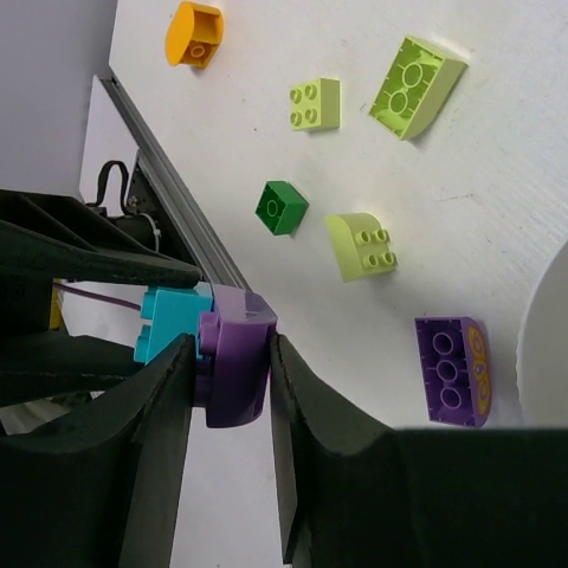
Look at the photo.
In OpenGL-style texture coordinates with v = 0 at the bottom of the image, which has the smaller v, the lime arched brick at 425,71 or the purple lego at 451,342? the purple lego
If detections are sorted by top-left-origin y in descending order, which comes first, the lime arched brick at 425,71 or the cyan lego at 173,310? the cyan lego
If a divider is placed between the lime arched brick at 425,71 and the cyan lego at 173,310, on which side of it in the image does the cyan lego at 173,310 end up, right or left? left
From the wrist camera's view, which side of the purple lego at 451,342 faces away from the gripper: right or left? right
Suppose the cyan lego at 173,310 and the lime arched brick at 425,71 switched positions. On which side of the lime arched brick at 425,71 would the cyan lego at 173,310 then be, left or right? right
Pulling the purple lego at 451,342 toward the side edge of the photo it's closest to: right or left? right
